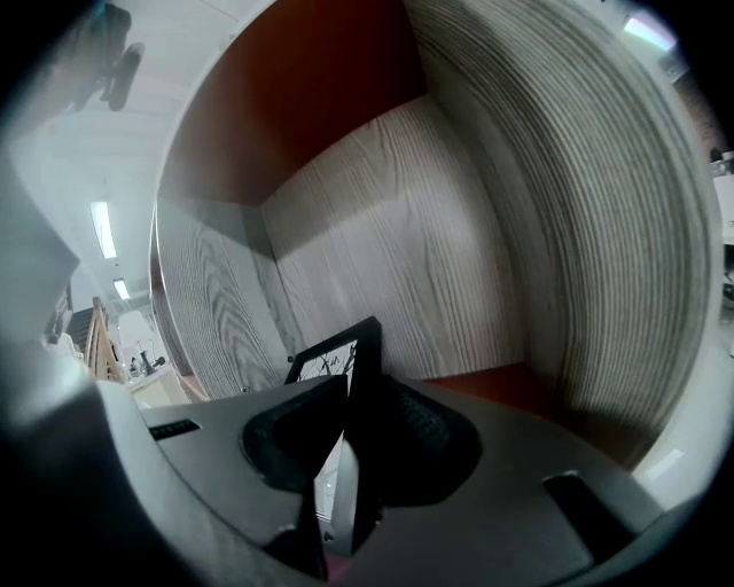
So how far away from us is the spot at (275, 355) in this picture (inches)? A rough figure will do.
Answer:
7
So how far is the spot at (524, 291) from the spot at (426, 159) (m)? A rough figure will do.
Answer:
0.14
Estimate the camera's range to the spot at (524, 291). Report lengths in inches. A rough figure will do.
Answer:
5
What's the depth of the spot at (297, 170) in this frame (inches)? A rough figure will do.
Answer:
7
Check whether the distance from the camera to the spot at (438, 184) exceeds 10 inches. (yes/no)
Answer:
no
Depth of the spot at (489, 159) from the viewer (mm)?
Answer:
107
